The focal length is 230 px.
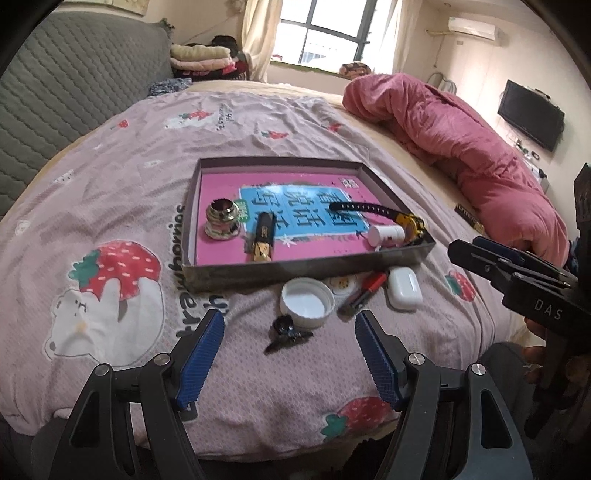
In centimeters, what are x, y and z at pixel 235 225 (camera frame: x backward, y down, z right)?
(-25.2, -3.2, -6.4)

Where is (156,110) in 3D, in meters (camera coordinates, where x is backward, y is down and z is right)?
(-0.560, -0.485, -0.457)

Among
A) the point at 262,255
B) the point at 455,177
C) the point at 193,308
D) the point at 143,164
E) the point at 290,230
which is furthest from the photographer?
the point at 455,177

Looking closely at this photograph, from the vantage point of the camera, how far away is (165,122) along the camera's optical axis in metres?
0.498

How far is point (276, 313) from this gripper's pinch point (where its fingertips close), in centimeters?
7.9

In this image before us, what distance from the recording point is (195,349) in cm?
8.1

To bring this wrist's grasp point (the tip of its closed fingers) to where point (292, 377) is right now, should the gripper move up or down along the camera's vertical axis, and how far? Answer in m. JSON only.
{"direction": "down", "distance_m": 0.067}

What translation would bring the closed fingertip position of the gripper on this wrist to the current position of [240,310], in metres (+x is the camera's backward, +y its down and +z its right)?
(-0.067, 0.017, -0.046)

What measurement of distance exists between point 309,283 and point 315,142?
453 millimetres

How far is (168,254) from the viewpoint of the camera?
0.727 feet

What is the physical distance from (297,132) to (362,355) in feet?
1.802

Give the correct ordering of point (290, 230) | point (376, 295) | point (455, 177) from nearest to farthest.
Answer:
point (376, 295)
point (290, 230)
point (455, 177)

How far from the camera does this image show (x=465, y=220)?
1.467 feet

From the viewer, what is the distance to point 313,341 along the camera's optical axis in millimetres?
193

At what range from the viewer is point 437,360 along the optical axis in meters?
0.196

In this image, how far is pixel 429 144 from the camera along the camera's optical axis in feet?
2.057

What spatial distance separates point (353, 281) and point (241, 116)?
0.592m

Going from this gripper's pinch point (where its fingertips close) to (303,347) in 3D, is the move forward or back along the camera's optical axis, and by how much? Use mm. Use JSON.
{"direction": "forward", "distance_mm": 57}

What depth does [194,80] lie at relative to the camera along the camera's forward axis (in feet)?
4.249

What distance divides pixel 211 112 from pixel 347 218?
1.943 ft

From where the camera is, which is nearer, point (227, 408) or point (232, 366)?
point (227, 408)

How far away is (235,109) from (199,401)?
765 millimetres

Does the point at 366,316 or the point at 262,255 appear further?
the point at 262,255

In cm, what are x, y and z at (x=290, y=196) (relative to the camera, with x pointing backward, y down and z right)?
(-32.8, -8.4, -0.1)

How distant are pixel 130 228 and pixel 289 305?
22.1 centimetres

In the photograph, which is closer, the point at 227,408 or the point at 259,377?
the point at 227,408

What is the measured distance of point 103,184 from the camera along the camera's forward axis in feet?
0.893
